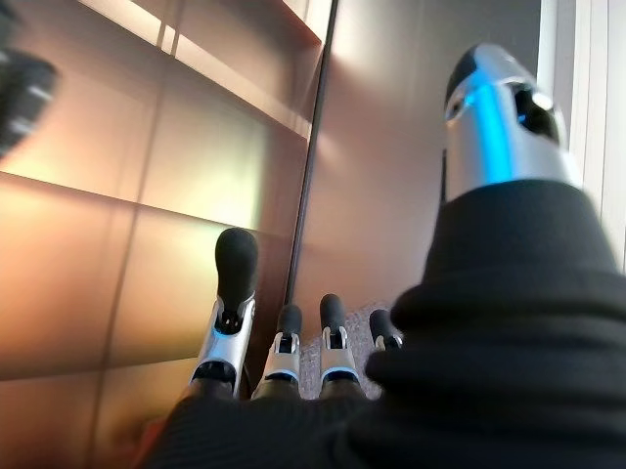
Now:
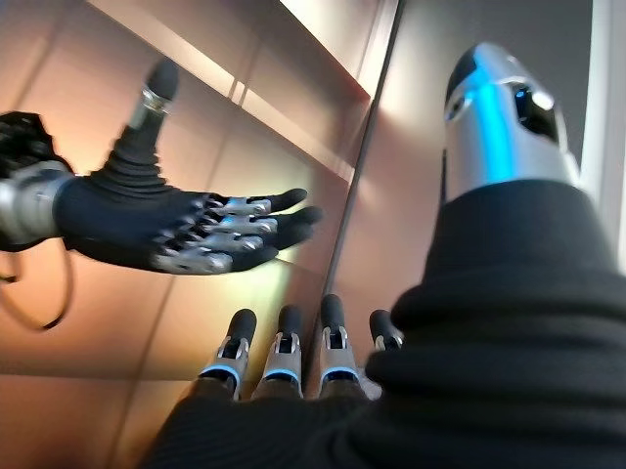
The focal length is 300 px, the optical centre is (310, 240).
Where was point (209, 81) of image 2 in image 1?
[130, 26]
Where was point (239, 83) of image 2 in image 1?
[168, 28]
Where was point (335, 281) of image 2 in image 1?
[303, 245]
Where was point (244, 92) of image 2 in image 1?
[175, 38]
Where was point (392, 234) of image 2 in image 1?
[356, 189]
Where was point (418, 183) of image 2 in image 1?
[377, 133]
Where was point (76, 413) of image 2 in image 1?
[40, 414]
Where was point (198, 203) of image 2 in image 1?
moved
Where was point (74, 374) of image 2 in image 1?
[29, 375]
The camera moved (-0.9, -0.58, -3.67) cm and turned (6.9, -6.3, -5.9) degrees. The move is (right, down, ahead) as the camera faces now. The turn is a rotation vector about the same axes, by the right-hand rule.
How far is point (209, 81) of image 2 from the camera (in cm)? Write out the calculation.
In image 1: (130, 26)
Lens distortion: small
Without the rotation = (130, 26) rotated by (-6.9, 6.3, 5.9) degrees = (201, 72)
Shift in y = 72 - 81 = -9 px, too small to triangulate
Estimated depth ≈ 87.0 cm
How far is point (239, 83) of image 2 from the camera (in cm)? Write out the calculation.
In image 1: (168, 28)
Lens distortion: small
Without the rotation = (168, 28) rotated by (-6.9, 6.3, 5.9) degrees = (233, 75)
Shift in y = 75 - 83 = -8 px, too small to triangulate
Estimated depth ≈ 92.9 cm
